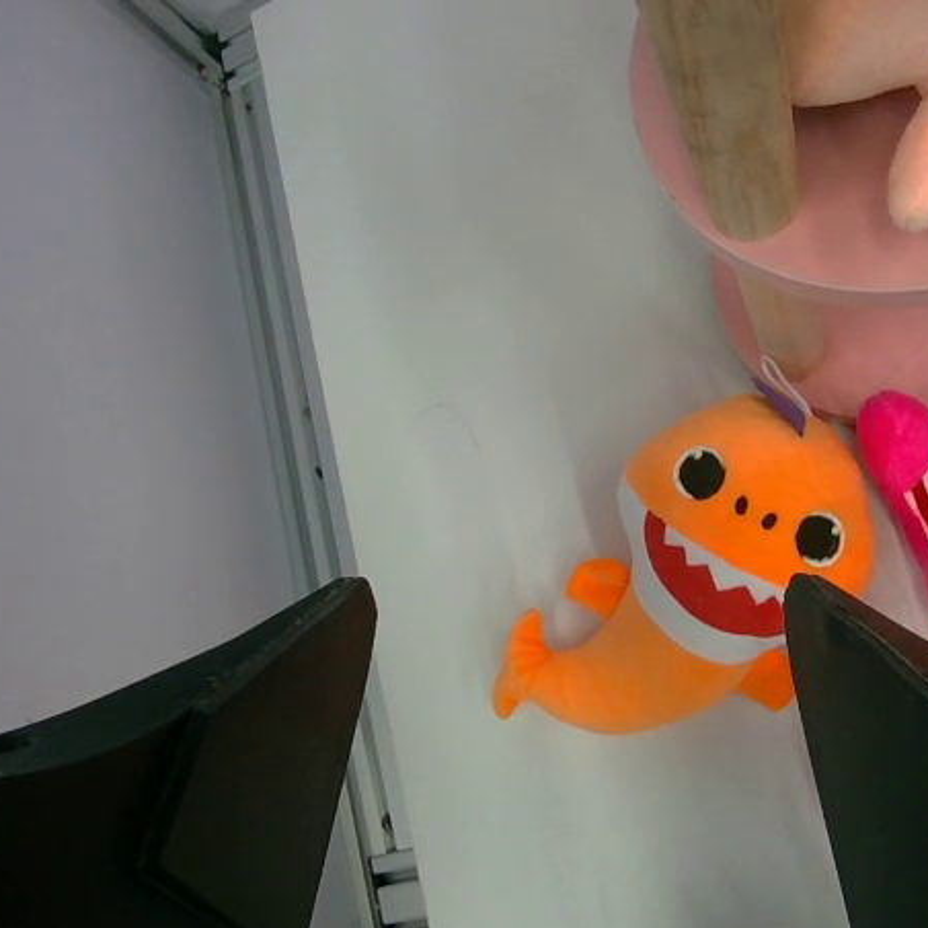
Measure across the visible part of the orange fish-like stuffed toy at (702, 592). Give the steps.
True span: about 18.4 cm
Endpoints: (606, 731), (820, 422)
Span in pixels = sqrt((820 - 606)^2 + (731 - 422)^2) = 376 px
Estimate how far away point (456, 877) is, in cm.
45.9
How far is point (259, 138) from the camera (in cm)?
61.7
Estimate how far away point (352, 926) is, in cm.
50.0
